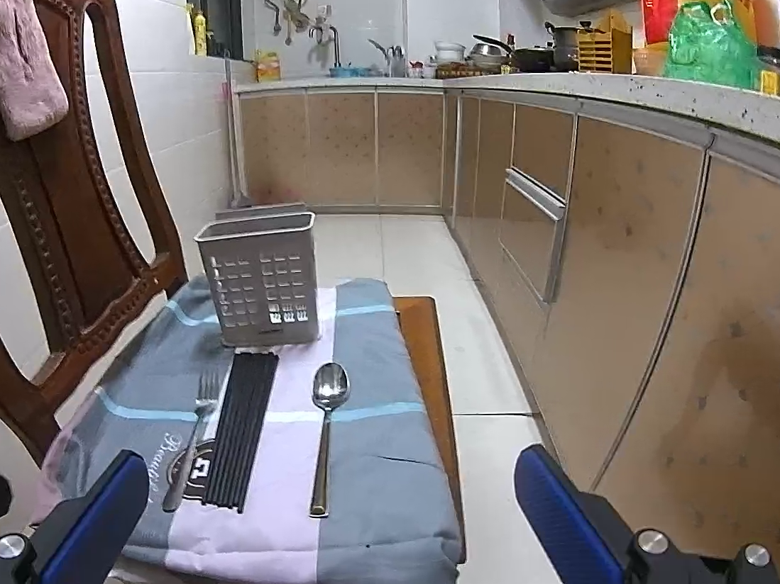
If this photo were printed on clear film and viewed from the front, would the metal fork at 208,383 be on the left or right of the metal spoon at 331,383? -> left
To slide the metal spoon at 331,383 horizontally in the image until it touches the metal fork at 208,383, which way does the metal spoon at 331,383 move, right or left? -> left
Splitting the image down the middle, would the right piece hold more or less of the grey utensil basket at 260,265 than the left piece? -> less
